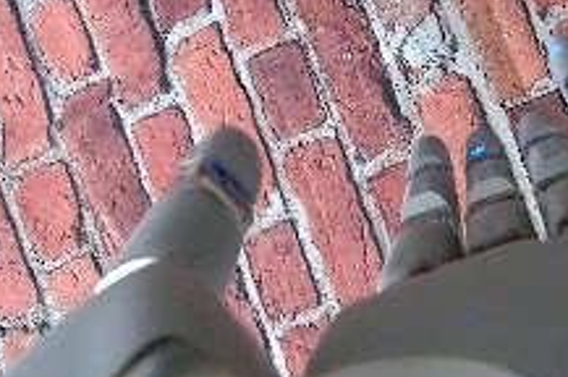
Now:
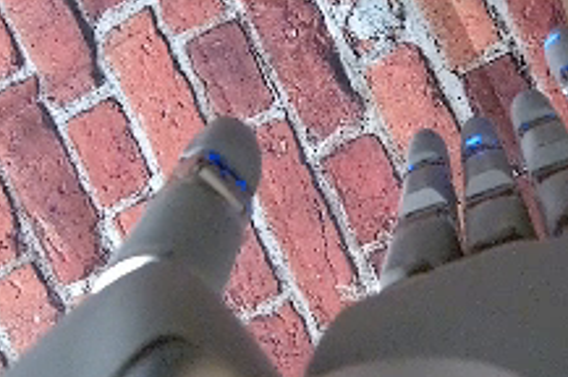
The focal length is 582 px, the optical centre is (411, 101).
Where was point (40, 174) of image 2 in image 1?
[105, 171]
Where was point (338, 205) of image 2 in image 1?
[380, 224]
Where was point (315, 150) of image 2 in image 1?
[362, 170]
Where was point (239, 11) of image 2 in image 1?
[299, 32]
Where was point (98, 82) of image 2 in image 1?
[165, 90]
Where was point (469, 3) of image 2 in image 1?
[520, 39]
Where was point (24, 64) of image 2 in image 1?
[99, 67]
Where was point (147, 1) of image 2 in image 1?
[216, 17]
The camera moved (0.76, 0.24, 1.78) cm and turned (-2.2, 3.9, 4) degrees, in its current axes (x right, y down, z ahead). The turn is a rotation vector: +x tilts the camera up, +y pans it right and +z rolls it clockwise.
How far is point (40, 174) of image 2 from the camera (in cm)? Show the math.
Match in image 1: (105, 171)
Lens distortion: small, but non-square pixels can throw off triangulation
Depth by eye ≈ 55.3 cm
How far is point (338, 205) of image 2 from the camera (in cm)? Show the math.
Match in image 1: (380, 224)
Lens distortion: small, but non-square pixels can throw off triangulation
Depth by eye ≈ 53.3 cm
